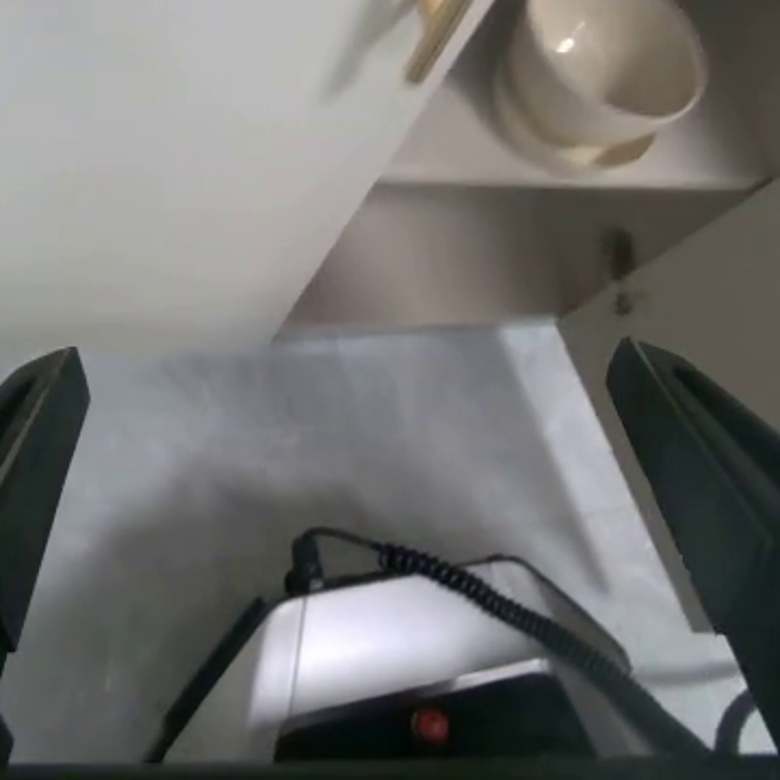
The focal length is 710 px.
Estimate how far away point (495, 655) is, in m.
0.598
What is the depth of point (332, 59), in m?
0.346
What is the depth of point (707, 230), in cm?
62.8
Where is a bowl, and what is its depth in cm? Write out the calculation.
Pixel: (607, 55)
Endpoints: (510, 73), (705, 73)
Apparent size = 705 - 510 = 195 px
Actual size ≈ 14.1 cm
Distance from the camera = focal length · actual size / apparent size = 710 · 14.1 / 195 = 51.3 cm
